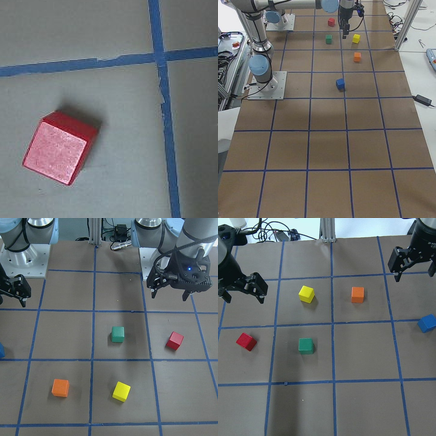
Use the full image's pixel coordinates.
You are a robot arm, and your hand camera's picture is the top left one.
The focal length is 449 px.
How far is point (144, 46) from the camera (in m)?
0.447
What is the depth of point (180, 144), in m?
0.460
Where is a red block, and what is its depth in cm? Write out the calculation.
Location: (61, 149)
Endpoints: (34, 134), (86, 157)
Size in pixels = √((86 - 34)² + (157 - 134)²) = 57 px
Physical size ≈ 5.1 cm
Distance from the camera = focal length · physical size / size in pixels = 449 · 5.1 / 57 = 40.2 cm
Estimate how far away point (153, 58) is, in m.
0.449
